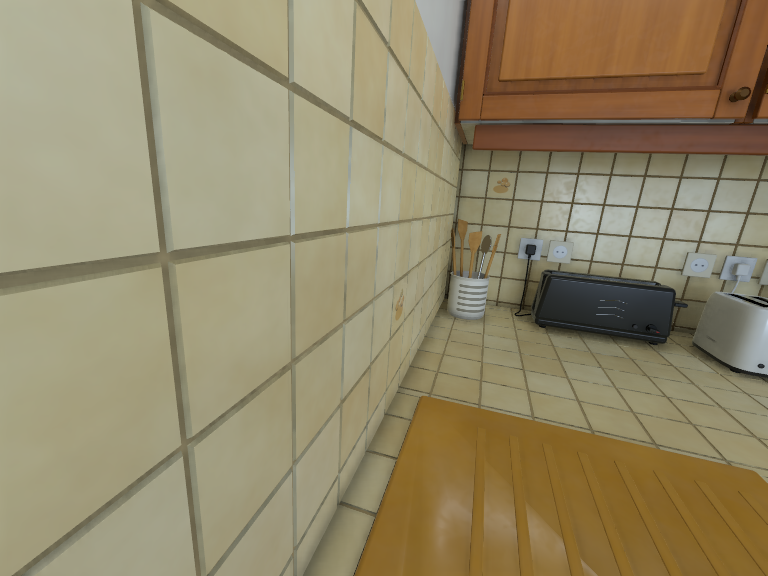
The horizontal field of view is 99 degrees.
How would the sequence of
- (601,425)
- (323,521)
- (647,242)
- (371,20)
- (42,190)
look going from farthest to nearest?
1. (647,242)
2. (601,425)
3. (323,521)
4. (371,20)
5. (42,190)

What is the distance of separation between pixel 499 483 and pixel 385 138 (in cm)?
51.5

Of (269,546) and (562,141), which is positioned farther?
(562,141)

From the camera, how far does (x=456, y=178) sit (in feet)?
4.24

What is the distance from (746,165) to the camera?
1065mm

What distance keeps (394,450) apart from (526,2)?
111.1cm

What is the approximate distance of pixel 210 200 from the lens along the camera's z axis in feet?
0.57

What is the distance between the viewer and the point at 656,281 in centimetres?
121.1

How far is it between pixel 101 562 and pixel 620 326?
1.31 metres

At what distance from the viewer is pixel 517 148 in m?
0.95

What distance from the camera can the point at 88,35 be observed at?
0.376 ft

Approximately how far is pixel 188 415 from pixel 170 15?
193 millimetres

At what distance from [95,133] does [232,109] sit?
2.97 inches

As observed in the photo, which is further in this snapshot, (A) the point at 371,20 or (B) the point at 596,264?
(B) the point at 596,264

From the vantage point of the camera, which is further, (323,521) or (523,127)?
(523,127)

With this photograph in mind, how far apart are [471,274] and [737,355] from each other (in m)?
0.76

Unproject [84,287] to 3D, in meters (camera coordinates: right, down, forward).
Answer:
(-0.113, 0.000, 0.124)

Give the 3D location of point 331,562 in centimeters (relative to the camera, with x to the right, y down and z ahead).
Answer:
(-6.0, 31.4, 37.6)

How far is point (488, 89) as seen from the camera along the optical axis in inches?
36.47

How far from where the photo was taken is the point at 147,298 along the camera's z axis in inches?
5.82

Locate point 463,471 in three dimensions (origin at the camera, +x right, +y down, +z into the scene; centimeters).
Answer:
(12.2, 28.2, 50.4)

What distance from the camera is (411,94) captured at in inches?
20.27

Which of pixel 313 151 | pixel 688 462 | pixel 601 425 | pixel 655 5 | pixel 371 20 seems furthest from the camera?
pixel 655 5
